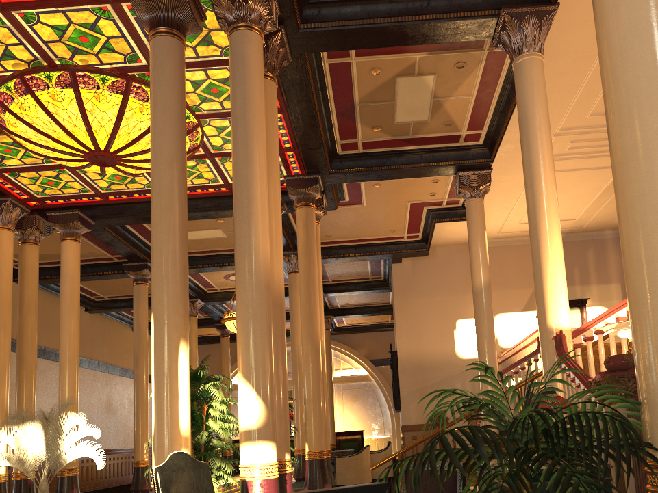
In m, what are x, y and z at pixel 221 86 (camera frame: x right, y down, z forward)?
(-1.54, -2.22, 9.18)

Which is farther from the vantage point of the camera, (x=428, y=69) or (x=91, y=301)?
(x=91, y=301)

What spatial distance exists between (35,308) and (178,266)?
7.51 meters

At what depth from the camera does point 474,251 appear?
11.1m

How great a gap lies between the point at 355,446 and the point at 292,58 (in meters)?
18.4

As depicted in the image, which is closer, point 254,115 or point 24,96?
point 254,115

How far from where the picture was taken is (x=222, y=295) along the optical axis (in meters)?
20.1

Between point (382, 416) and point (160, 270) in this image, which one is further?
point (382, 416)

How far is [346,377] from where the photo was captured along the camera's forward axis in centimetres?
2688

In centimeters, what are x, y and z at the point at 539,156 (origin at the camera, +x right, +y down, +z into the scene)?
(238, -101, 688)

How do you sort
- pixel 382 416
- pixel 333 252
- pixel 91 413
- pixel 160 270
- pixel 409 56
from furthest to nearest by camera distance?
pixel 382 416 > pixel 91 413 > pixel 333 252 > pixel 409 56 > pixel 160 270

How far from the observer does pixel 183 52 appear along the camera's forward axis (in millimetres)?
6868

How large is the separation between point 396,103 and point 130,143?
13.3ft

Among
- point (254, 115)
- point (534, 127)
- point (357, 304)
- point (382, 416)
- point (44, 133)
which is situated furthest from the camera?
point (382, 416)

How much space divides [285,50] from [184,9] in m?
1.38

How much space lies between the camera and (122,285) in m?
18.8

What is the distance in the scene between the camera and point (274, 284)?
6733mm

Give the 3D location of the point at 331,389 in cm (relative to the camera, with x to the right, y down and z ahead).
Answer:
(12, 543, 2232)

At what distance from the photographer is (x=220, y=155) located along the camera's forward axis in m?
11.1

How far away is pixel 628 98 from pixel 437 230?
13.4 metres

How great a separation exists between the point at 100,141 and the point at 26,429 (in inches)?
210

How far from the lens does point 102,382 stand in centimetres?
2095

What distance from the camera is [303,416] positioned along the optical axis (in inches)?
559
